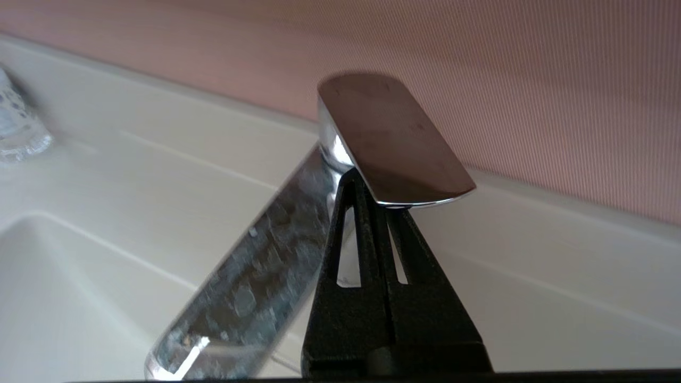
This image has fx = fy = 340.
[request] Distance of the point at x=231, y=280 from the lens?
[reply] Roughly 4.8in.
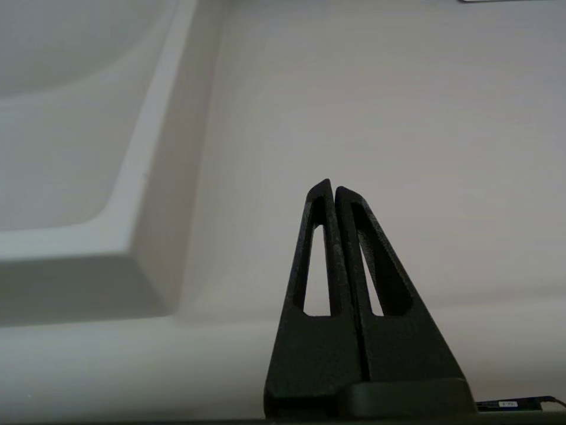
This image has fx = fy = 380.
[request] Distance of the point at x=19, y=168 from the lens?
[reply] Roughly 13.3in.
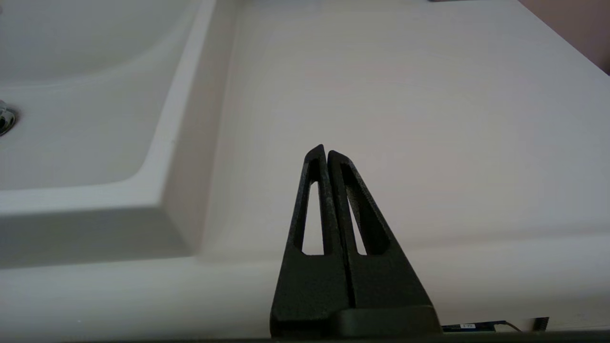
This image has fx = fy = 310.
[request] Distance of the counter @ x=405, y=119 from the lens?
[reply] Roughly 11.1in.
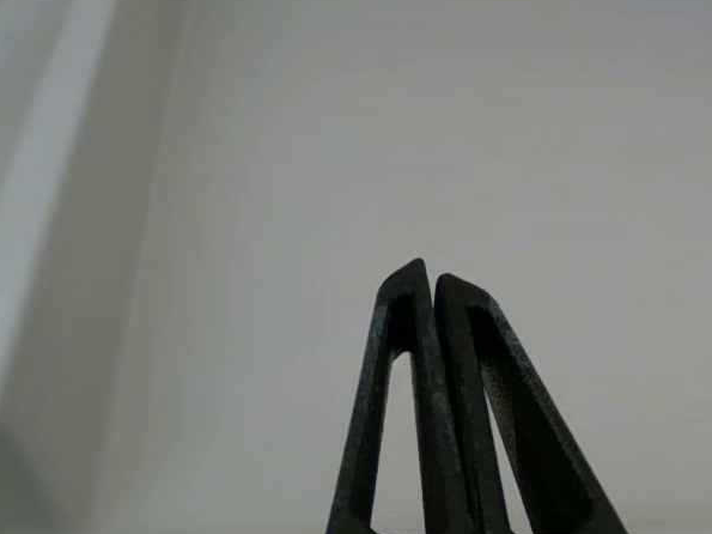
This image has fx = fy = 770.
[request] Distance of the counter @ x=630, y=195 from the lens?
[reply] Roughly 11.8in.
